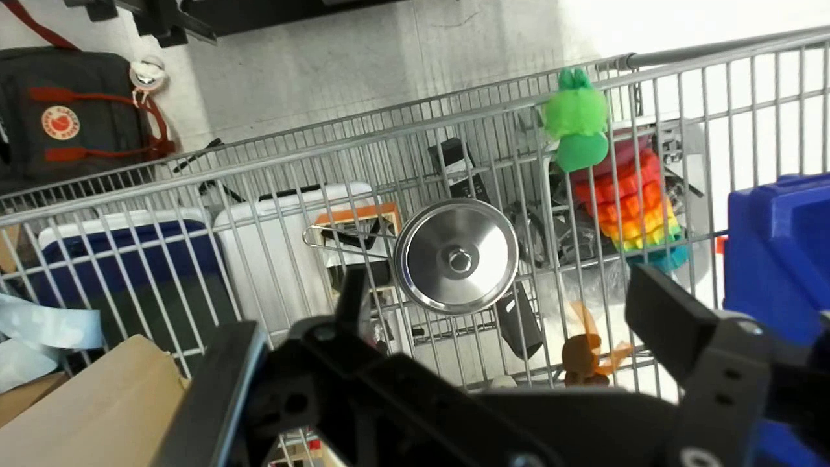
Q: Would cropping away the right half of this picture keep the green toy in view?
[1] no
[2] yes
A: 1
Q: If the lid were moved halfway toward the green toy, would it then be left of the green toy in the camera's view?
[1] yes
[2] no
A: 1
